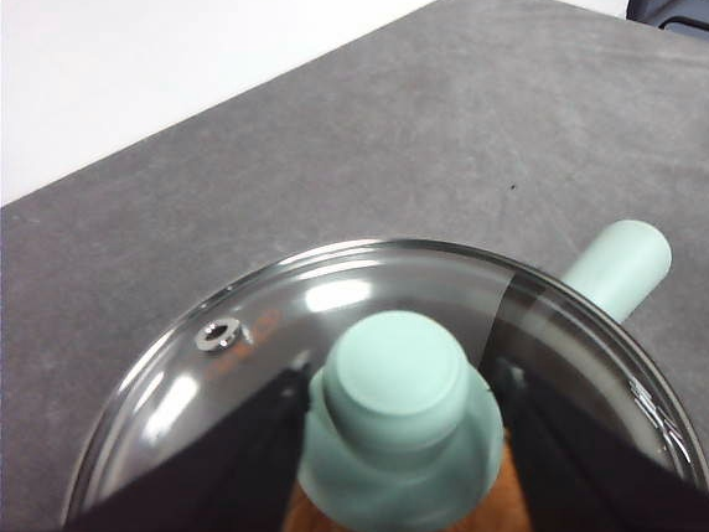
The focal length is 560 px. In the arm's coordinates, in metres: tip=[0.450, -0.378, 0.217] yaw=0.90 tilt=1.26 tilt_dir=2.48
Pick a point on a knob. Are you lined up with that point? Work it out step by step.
Knob: pixel (399, 419)
Where the gripper would land if lowered vertically: (410, 376)
Error right in the picture ≈ -0.002 m
Error up in the picture ≈ -0.015 m
Picture right, in the arm's axes = (cos(yaw), sin(yaw)) = (cos(0.90), sin(0.90)) = (0.622, 0.783)
Picture up, in the arm's axes = (-sin(yaw), cos(yaw)) = (-0.783, 0.622)
Move = error right × picture right + error up × picture up = -0.002 × (0.622, 0.783) + (-0.015) × (-0.783, 0.622) = (0.011, -0.011) m
New position = tip + move = (0.450, -0.378) + (0.011, -0.011) = (0.461, -0.389) m
Distance to move = √(0.011² + (-0.011)²) = 0.016 m
Lined up (within 0.02 m)? 0.016 < 0.02, so yes
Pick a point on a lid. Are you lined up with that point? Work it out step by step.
Lid: pixel (248, 352)
Where the gripper would land if lowered vertically: (410, 376)
Error right in the picture ≈ -0.052 m
Error up in the picture ≈ 0.038 m
Picture right, in the arm's axes = (cos(yaw), sin(yaw)) = (cos(0.90), sin(0.90)) = (0.622, 0.783)
Picture up, in the arm's axes = (-sin(yaw), cos(yaw)) = (-0.783, 0.622)
Move = error right × picture right + error up × picture up = -0.052 × (0.622, 0.783) + 0.038 × (-0.783, 0.622) = (-0.062, -0.017) m
New position = tip + move = (0.450, -0.378) + (-0.062, -0.017) = (0.388, -0.395) m
Distance to move = √((-0.062)² + (-0.017)²) = 0.064 m
Lined up (within 0.02 m)? 0.064 ≥ 0.02, so no
